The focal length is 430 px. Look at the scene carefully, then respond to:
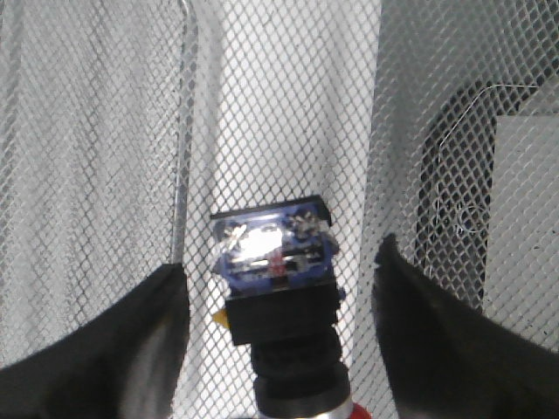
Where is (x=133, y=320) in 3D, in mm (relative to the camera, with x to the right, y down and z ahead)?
(-29, 26, 85)

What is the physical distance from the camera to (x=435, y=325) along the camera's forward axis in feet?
0.275

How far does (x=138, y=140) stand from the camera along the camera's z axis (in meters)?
0.244

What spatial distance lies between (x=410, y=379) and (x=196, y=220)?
0.174 metres

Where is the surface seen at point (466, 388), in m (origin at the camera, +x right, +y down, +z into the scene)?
(0.031, 0.034, 0.073)

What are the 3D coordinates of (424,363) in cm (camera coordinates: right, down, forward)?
(2.9, 3.5, 8.8)

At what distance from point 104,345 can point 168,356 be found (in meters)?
0.027

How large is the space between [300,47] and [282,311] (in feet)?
0.531

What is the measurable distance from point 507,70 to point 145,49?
0.201 metres

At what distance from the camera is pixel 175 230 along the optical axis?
0.248 metres

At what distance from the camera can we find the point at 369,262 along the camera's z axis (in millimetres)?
243

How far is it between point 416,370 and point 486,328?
0.066ft

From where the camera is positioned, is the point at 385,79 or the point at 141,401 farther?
the point at 385,79

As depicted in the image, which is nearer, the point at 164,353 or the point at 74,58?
the point at 164,353

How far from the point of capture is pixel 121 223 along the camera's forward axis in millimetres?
244

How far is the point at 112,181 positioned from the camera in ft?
0.793

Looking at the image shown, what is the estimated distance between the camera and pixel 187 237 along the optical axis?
0.817 feet

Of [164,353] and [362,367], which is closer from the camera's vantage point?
[164,353]

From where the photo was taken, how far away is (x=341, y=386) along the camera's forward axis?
0.431 ft

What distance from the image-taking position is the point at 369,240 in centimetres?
24.2

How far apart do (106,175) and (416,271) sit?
7.60 inches
